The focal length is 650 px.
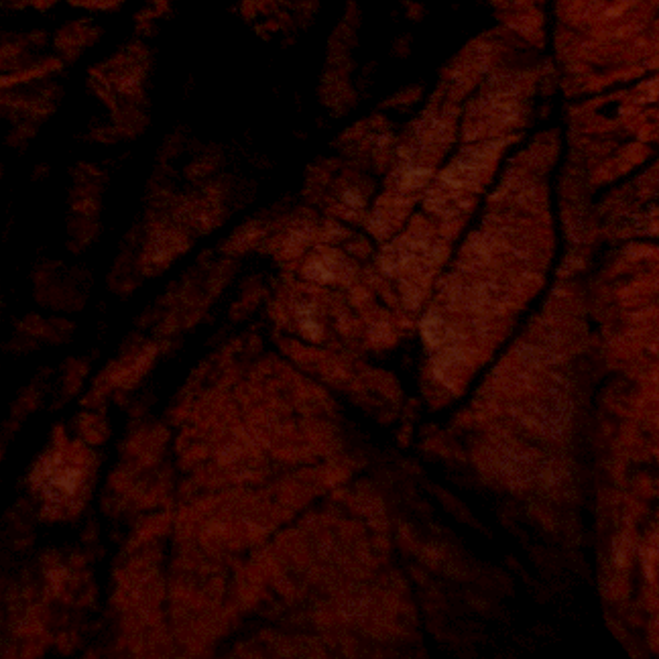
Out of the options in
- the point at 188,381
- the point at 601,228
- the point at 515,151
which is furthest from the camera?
the point at 515,151

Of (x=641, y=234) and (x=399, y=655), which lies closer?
(x=399, y=655)

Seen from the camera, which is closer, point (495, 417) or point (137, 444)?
point (137, 444)

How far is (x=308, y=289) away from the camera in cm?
481

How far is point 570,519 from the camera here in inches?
168

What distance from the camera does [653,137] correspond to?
15.8 feet

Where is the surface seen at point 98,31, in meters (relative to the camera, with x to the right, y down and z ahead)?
(-1.85, -2.39, 4.74)

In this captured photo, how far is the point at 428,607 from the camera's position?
3.92 meters

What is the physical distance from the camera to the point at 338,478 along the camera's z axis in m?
4.23

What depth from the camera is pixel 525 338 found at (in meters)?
4.67

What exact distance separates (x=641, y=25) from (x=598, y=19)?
1.10 feet

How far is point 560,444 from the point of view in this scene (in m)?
4.42

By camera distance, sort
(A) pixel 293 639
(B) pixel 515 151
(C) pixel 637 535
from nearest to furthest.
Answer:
(A) pixel 293 639, (C) pixel 637 535, (B) pixel 515 151

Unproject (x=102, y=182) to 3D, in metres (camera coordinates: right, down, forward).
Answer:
(-1.70, -1.10, 4.57)

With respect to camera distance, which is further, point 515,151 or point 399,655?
point 515,151

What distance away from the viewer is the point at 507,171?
516 centimetres

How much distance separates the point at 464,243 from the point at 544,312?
719 mm

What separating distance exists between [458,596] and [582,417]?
1364 millimetres

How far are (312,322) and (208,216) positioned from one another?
1.23 meters

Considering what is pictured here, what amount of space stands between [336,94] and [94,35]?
2.18m

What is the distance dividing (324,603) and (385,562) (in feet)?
1.37

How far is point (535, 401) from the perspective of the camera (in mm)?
4513

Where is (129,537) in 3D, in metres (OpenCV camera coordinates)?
(-1.18, 1.18, 3.88)
